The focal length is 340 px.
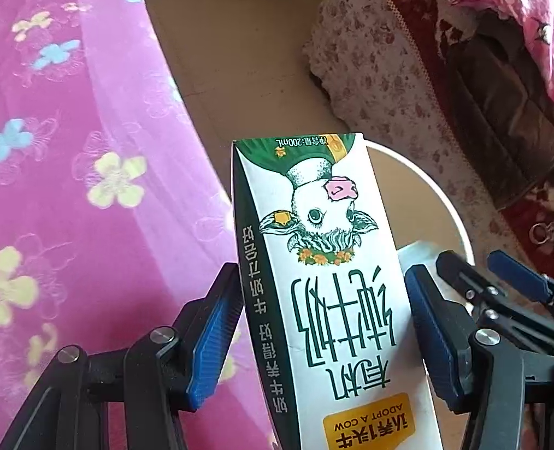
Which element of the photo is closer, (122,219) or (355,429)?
(355,429)

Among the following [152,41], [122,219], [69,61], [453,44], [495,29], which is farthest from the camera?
[453,44]

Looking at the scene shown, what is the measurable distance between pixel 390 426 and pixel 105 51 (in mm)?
298

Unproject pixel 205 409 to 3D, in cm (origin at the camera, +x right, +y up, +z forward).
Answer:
(-3.7, -8.8, 14.2)

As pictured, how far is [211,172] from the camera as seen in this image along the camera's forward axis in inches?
8.02

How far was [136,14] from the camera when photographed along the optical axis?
25.2cm

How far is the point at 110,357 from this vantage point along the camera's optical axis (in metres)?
0.078

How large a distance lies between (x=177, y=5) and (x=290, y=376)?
124.5 cm

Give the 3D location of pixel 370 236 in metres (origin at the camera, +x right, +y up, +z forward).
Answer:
(0.029, -0.004, 0.100)

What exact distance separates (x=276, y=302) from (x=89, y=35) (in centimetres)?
28.0

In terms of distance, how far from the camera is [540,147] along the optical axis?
393 millimetres

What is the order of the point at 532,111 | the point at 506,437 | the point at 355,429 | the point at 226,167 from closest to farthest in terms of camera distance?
the point at 506,437 < the point at 355,429 < the point at 532,111 < the point at 226,167

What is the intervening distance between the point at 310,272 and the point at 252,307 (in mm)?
20

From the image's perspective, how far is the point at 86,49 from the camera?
0.715ft

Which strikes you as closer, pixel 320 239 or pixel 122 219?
pixel 320 239

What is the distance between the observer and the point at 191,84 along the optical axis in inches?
32.28

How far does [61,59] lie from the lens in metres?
0.207

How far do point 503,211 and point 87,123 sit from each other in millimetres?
575

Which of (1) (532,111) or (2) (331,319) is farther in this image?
(1) (532,111)

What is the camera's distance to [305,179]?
0.104 meters

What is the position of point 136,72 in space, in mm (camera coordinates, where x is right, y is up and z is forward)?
(-110, 110, 221)

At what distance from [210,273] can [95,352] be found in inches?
2.95

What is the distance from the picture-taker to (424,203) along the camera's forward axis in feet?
1.223
